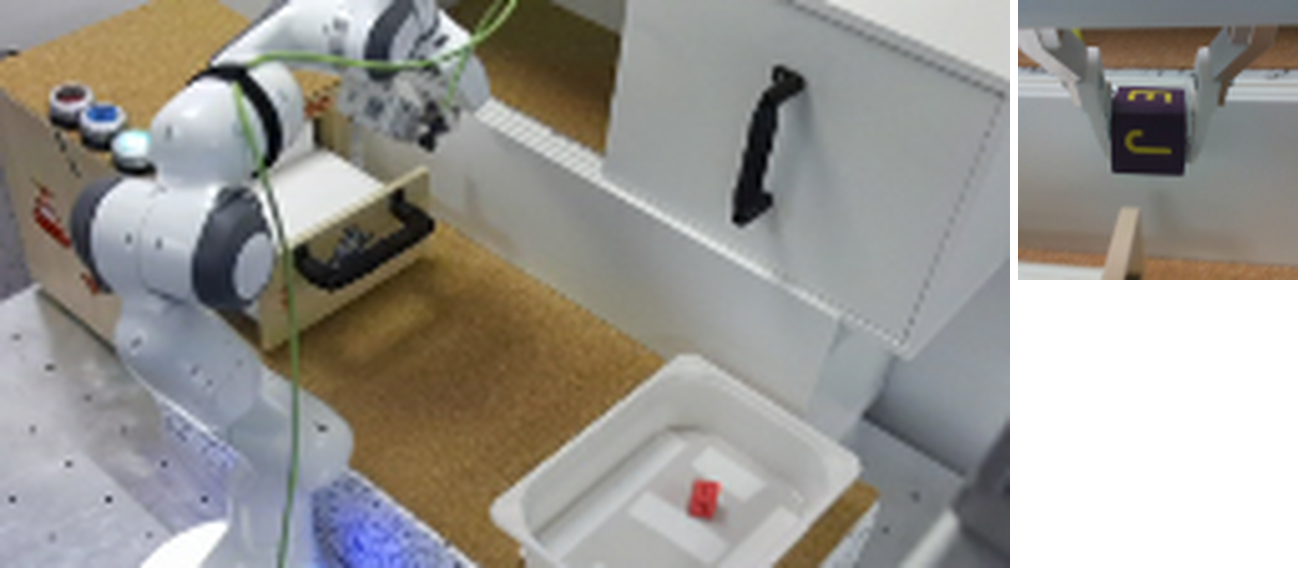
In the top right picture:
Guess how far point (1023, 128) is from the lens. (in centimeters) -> Around 33.6 cm.
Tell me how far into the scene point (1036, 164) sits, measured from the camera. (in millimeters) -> Around 364 mm.
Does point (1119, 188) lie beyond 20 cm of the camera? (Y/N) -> Y.
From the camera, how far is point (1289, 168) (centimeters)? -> Around 32.9 cm.
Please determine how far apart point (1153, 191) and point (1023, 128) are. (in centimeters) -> Around 14.3 cm.
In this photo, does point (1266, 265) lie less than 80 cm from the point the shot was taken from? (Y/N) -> Y.
